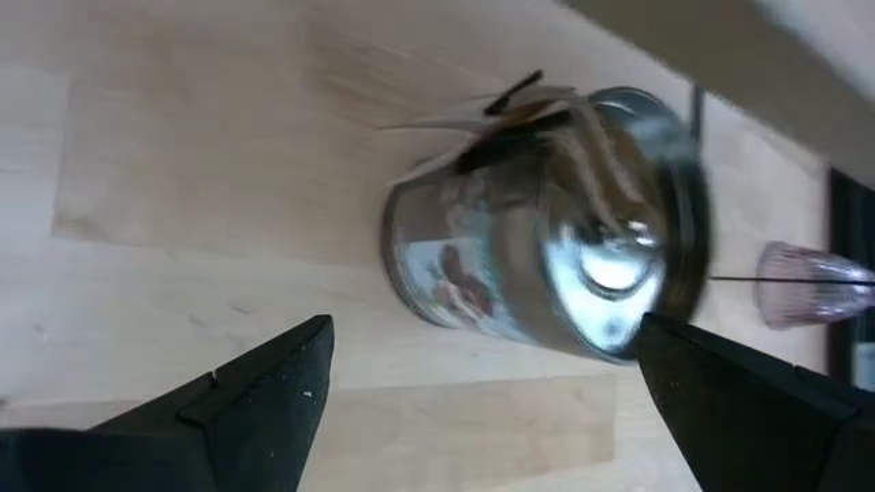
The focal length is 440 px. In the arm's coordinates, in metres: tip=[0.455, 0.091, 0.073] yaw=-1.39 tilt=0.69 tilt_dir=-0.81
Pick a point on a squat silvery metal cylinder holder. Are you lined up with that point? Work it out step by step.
Squat silvery metal cylinder holder: pixel (548, 224)
Going straight down, the gripper lands at: (357, 301)
Gap right in the image: about 0.011 m
Gap up in the image: about 0.024 m
Image right, in the arm's axes = (cos(yaw), sin(yaw)) = (cos(-1.39), sin(-1.39)) = (0.180, -0.984)
Image up, in the arm's axes = (-sin(yaw), cos(yaw)) = (0.984, 0.180)
Move = gap right * image right + gap up * image up = 0.011 * (0.180, -0.984) + 0.024 * (0.984, 0.180) = (0.026, -0.007) m
Target = tip + move = (0.455, 0.091) + (0.026, -0.007) = (0.481, 0.084) m
Length of the move = sqrt(0.026^2 + (-0.007)^2) = 0.027 m
Lined up (within 0.02 m)? 0.027 >= 0.02, so no
